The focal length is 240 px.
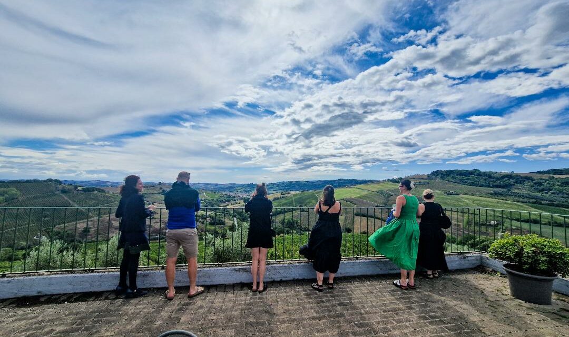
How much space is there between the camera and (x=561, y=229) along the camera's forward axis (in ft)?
17.3

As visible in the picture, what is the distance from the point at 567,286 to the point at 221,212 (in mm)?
6866

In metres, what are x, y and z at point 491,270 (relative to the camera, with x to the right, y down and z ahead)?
(4.93, 2.42, 5.74)

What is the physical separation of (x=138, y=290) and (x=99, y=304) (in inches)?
21.3

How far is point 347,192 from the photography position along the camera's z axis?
4938 cm

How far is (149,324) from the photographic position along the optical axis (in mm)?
3350

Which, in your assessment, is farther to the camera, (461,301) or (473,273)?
(473,273)

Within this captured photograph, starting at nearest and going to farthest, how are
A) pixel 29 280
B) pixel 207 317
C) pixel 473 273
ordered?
pixel 207 317 → pixel 29 280 → pixel 473 273

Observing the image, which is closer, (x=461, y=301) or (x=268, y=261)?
(x=461, y=301)

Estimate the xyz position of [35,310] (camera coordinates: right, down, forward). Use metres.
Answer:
(-3.87, 2.20, 3.75)

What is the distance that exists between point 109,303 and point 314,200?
45462 mm

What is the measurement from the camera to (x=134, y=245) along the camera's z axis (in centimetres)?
425

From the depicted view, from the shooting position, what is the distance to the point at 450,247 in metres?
6.36

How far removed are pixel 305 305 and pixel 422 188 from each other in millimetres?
48676

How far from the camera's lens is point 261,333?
3168mm

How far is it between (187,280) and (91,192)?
5008 cm

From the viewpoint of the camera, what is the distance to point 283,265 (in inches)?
196

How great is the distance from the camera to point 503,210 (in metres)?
5.90

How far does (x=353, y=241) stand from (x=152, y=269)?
13.7 ft

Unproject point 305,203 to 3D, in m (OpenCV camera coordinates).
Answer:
(4.15, 6.99, 48.22)

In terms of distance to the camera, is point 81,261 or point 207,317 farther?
point 81,261

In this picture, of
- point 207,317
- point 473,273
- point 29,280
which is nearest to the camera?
point 207,317

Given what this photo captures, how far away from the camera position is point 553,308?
394 cm
